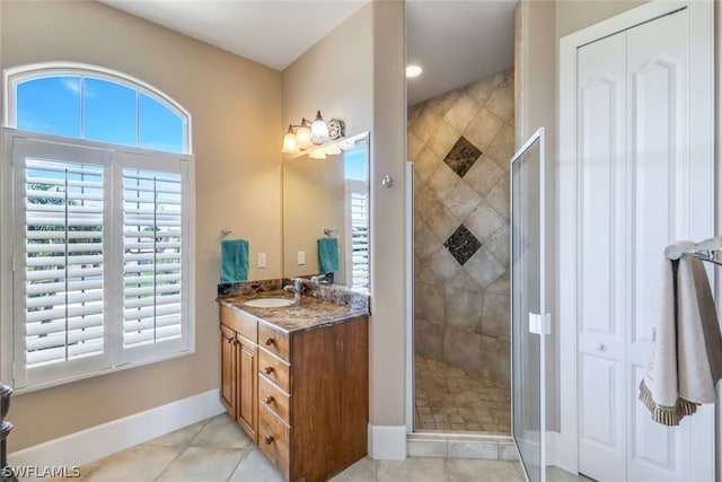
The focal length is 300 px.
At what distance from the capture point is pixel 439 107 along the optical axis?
320 centimetres

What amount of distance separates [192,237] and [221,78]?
4.33ft

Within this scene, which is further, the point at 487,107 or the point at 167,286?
the point at 487,107

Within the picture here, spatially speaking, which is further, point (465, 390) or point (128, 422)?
point (465, 390)

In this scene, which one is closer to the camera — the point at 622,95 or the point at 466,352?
the point at 622,95

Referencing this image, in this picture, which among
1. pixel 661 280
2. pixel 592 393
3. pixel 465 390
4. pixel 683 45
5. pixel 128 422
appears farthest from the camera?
pixel 465 390

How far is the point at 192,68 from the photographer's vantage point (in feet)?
7.67

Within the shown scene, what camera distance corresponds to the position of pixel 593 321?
173cm

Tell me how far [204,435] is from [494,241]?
9.18ft

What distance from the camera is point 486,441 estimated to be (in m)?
1.94

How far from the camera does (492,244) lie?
279cm

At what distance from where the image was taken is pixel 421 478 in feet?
5.82

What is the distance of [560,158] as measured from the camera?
6.01ft

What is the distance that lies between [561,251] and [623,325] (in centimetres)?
49

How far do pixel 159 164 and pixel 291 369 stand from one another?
1717mm

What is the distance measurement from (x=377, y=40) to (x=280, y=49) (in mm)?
985

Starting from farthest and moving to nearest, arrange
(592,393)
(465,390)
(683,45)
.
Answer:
1. (465,390)
2. (592,393)
3. (683,45)

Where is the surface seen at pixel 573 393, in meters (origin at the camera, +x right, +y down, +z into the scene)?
(1.25, 0.90, 1.79)

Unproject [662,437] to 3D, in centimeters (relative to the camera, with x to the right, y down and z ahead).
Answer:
(152, 99, 153)

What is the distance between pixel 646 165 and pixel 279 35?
99.7 inches

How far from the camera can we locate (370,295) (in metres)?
1.99

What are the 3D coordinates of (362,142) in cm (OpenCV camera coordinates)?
(1, -68, 209)

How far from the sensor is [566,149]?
1.80 meters
